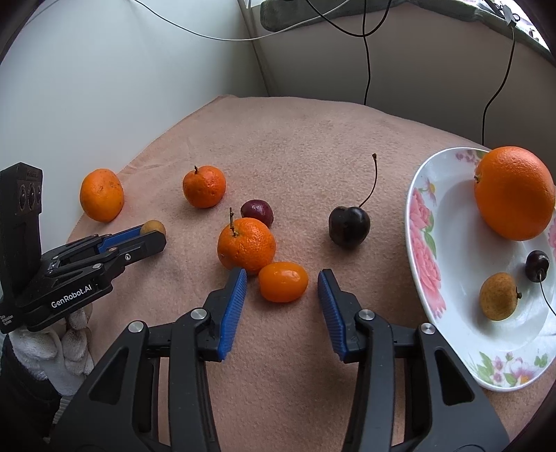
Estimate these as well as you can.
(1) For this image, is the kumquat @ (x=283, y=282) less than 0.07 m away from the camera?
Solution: no
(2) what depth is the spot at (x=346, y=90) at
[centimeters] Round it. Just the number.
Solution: 35
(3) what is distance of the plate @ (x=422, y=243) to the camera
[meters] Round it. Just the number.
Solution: 0.10
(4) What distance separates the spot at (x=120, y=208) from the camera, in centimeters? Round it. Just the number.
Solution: 23
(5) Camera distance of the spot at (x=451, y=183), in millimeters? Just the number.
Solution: 119
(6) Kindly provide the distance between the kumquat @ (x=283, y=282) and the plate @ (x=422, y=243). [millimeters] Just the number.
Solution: 79
